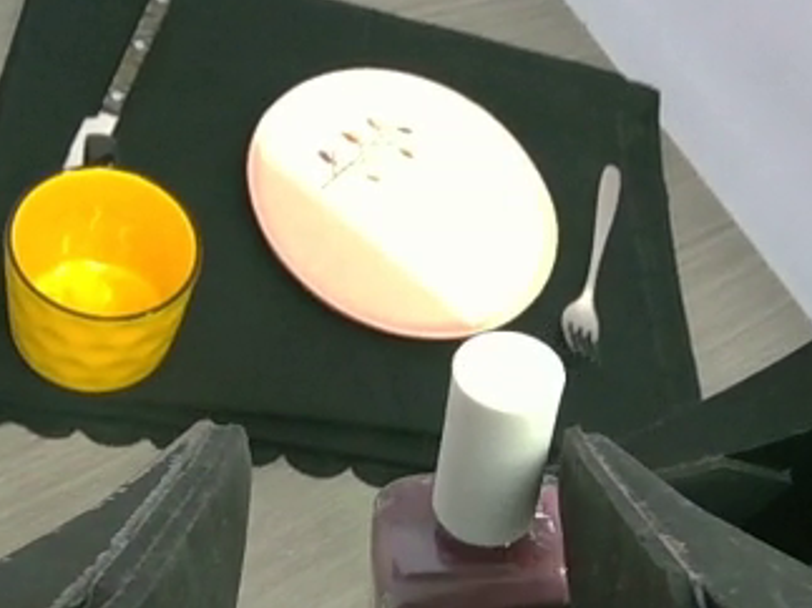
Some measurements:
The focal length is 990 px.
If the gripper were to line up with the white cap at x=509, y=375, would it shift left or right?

right

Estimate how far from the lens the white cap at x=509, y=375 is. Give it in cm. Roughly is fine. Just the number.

13

